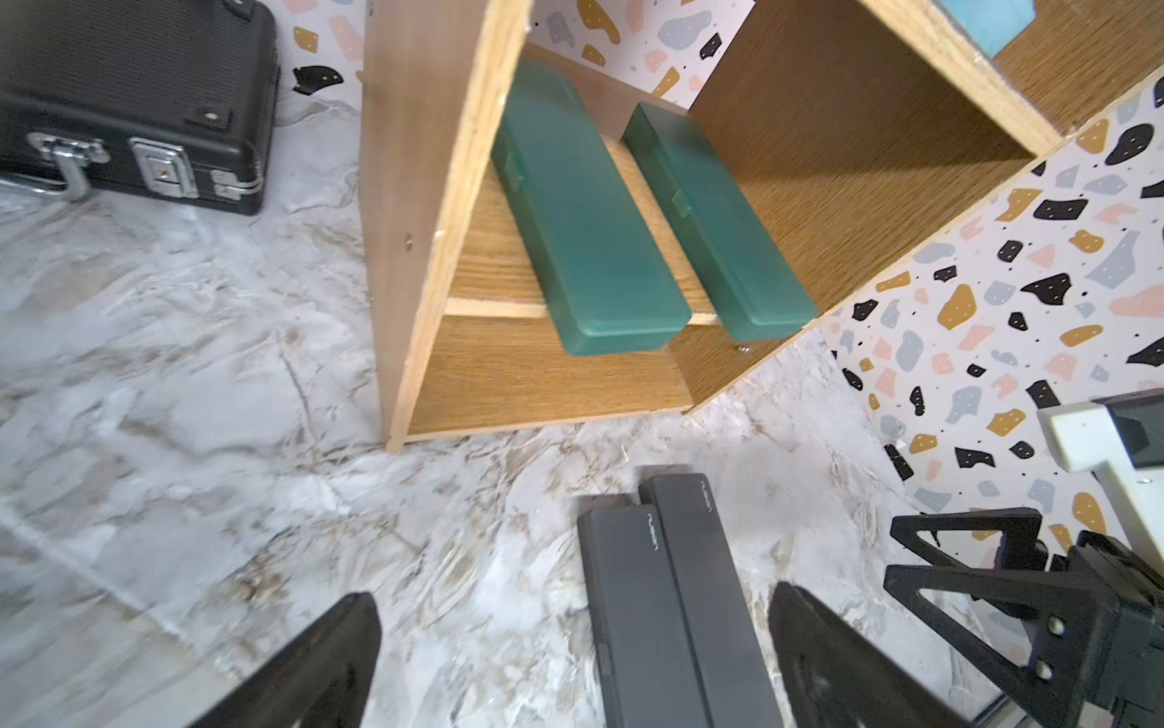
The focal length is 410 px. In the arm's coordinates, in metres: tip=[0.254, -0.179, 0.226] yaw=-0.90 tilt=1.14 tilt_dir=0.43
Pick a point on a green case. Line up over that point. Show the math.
Green case: pixel (761, 301)
Where the gripper would land: (416, 657)
Gap right in the image ≈ 0.139 m
Gap up in the image ≈ 0.168 m
Image right, in the arm's axes = (cos(yaw), sin(yaw)) = (cos(-0.90), sin(-0.90)) = (0.622, -0.783)
Image up, in the arm's axes = (-sin(yaw), cos(yaw)) = (0.783, 0.622)
Move = gap right × image right + gap up × image up = 0.139 × (0.622, -0.783) + 0.168 × (0.783, 0.622) = (0.218, -0.004) m
New position = tip + move = (0.254, -0.179) + (0.218, -0.004) = (0.472, -0.183) m
Length of the move = √(0.218² + (-0.004)²) = 0.218 m
Lined up before the move (within 0.02 m)? 0.218 ≥ 0.02, so no
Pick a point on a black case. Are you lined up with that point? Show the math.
Black case: pixel (135, 84)
Where the gripper would land: (416, 657)
Gap right in the image ≈ -0.262 m
Gap up in the image ≈ 0.306 m
Image right, in the arm's axes = (cos(yaw), sin(yaw)) = (cos(-0.90), sin(-0.90)) = (0.622, -0.783)
Image up, in the arm's axes = (-sin(yaw), cos(yaw)) = (0.783, 0.622)
Move = gap right × image right + gap up × image up = -0.262 × (0.622, -0.783) + 0.306 × (0.783, 0.622) = (0.077, 0.395) m
New position = tip + move = (0.254, -0.179) + (0.077, 0.395) = (0.331, 0.216) m
Length of the move = √(0.077² + 0.395²) = 0.402 m
Lined up (within 0.02 m)? 0.402 ≥ 0.02, so no
